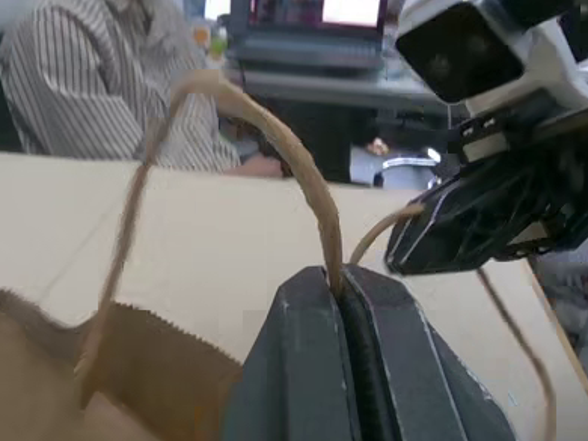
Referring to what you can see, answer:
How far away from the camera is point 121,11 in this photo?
0.96 m

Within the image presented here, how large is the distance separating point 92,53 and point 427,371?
974 millimetres

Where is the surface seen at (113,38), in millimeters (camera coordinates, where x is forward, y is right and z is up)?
(951, -290, 294)

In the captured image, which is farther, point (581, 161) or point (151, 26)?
point (151, 26)

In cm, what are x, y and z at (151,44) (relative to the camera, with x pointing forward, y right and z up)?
(100.0, -24.0, 29.8)

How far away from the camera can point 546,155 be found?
241mm

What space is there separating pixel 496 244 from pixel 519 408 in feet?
0.74

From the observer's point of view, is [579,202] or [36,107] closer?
[579,202]

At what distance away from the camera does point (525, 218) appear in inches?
9.39

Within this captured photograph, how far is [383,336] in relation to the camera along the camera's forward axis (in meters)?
0.07

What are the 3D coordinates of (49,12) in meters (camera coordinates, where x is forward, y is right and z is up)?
(0.897, -0.374, 0.319)

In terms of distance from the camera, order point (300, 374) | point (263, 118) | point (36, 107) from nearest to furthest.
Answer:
point (300, 374), point (263, 118), point (36, 107)

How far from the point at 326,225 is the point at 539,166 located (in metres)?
0.17

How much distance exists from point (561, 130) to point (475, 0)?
2.39 inches

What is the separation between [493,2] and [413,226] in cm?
8.8

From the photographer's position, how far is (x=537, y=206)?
0.789 feet

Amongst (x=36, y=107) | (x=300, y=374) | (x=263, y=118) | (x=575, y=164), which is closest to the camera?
(x=300, y=374)

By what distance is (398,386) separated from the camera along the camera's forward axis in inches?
2.56

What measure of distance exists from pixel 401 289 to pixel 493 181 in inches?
6.57

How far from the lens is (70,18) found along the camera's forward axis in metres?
0.90

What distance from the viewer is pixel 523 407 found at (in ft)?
1.34

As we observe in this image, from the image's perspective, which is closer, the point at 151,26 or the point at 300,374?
the point at 300,374

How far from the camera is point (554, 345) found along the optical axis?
47.0 centimetres
